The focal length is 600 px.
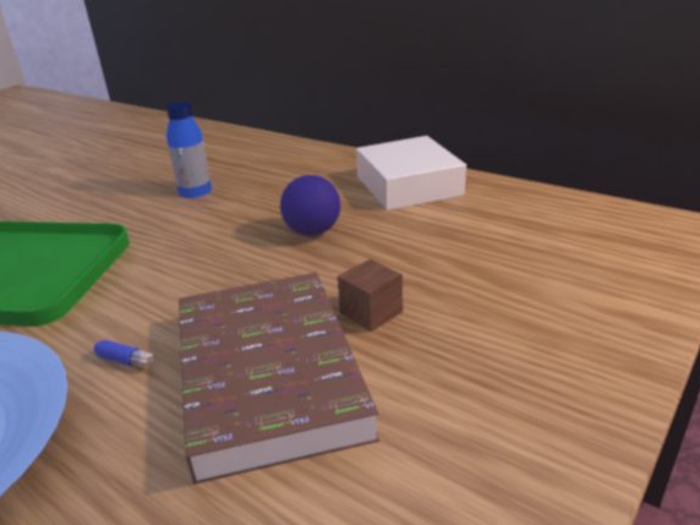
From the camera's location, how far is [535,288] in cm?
55.4

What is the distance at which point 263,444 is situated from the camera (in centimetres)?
38.2

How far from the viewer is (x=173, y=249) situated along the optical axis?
653mm

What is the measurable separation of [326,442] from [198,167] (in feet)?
1.525

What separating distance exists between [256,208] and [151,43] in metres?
0.900

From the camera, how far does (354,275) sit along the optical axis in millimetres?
513

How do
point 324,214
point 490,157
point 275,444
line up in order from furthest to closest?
point 490,157 > point 324,214 > point 275,444

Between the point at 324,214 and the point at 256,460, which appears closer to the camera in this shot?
the point at 256,460

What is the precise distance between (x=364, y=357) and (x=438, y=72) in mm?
682

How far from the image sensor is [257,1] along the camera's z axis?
3.844 feet

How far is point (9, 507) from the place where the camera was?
37.0cm

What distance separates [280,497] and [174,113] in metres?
0.507

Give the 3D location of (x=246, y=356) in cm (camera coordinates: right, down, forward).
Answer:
(-7.9, 7.2, 44.8)

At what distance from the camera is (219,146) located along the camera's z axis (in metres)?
0.931

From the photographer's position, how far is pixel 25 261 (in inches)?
25.23

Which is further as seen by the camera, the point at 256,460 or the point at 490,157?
the point at 490,157

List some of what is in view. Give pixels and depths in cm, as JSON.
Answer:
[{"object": "bottle", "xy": [187, 152], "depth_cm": 73.6}, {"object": "book", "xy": [268, 378], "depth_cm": 42.6}, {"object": "box", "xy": [410, 171], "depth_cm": 69.8}]

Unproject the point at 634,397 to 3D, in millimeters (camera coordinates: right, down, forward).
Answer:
(200, 95, 433)
